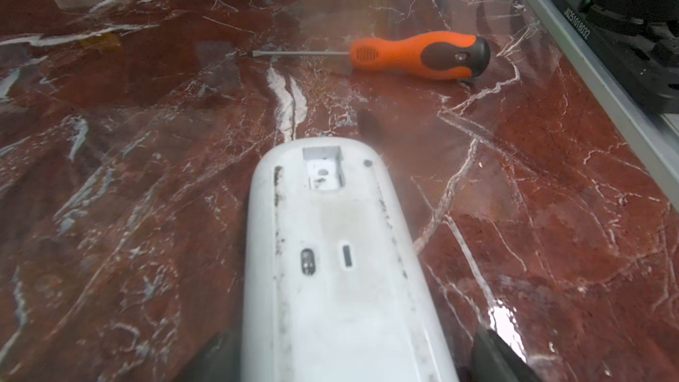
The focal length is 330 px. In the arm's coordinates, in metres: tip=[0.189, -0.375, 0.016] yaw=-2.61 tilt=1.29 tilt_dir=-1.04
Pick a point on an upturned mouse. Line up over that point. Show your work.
Upturned mouse: pixel (337, 253)
Going straight down, the gripper lands at: (353, 342)
Error right in the image ≈ -0.005 m
Error up in the image ≈ 0.018 m
Image right, in the arm's axes = (cos(yaw), sin(yaw)) = (cos(-2.61), sin(-2.61)) = (-0.862, -0.507)
Image up, in the arm's axes = (-sin(yaw), cos(yaw)) = (0.507, -0.862)
Move = error right * image right + error up * image up = -0.005 * (-0.862, -0.507) + 0.018 * (0.507, -0.862) = (0.013, -0.013) m
New position = tip + move = (0.189, -0.375) + (0.013, -0.013) = (0.202, -0.388) m
Length of the move = sqrt(0.013^2 + (-0.013)^2) = 0.018 m
Already lined up (within 0.02 m)? 0.018 < 0.02, so yes
